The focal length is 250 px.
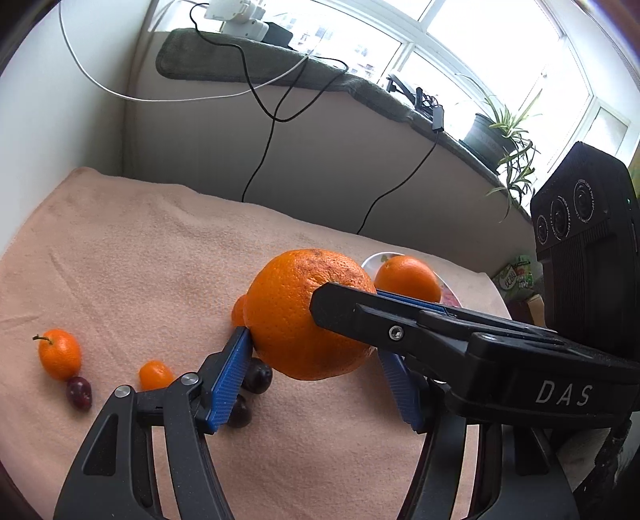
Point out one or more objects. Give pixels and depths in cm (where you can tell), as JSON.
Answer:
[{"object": "stemmed mandarin", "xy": [59, 354]}, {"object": "potted plant", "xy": [492, 136], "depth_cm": 42.5}, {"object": "flowered white plate", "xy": [370, 260], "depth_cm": 26.6}, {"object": "kumquat", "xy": [155, 374], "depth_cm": 12.0}, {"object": "large rough-skinned orange", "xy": [296, 312], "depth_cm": 10.3}, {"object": "pink cloth", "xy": [140, 248], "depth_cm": 18.5}]

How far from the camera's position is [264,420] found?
5.80 inches

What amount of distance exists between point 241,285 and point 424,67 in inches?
50.94

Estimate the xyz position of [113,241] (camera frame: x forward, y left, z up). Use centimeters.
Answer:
(17.4, 19.2, 2.4)

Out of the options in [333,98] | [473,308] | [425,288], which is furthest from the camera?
[473,308]

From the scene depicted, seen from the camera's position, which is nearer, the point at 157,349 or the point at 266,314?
the point at 266,314

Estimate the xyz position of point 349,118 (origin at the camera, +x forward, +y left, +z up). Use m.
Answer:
(0.339, -0.054, 0.235)

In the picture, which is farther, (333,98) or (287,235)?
(333,98)

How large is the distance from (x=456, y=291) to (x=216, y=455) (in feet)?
1.343

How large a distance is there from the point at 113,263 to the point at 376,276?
0.258 meters

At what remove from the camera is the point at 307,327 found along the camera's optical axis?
10.2 cm

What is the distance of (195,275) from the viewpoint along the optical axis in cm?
19.8

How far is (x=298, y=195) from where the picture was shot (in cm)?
43.3

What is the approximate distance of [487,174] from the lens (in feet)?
1.448

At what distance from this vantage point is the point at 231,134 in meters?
0.334

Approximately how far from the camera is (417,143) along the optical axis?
381mm

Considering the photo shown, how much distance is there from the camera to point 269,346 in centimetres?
10.6

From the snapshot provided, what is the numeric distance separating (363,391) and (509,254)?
2.748ft
